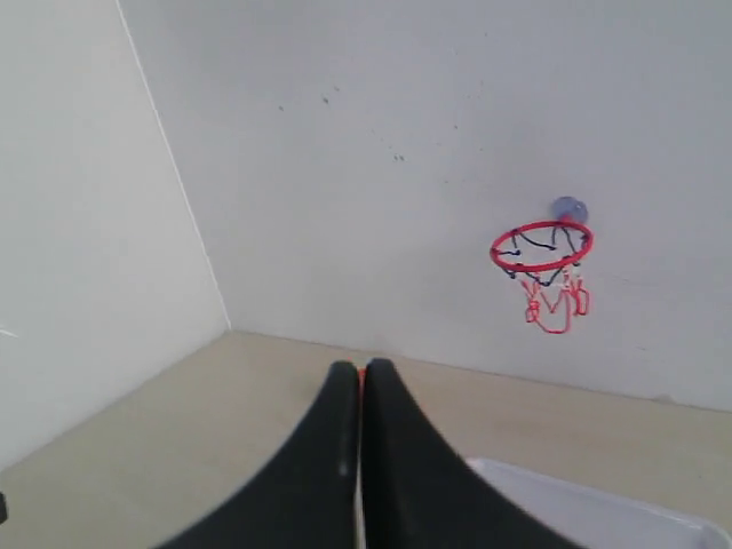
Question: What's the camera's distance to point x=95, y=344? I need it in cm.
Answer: Approx. 97.7 centimetres

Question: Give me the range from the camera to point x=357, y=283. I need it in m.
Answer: Approx. 0.904 metres

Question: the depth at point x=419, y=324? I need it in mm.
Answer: Approx. 853 millimetres

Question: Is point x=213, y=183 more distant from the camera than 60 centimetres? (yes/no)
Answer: Yes

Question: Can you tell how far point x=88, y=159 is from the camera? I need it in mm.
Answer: Approx. 955 millimetres

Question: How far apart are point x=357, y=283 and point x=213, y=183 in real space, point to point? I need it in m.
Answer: Approx. 0.346 metres

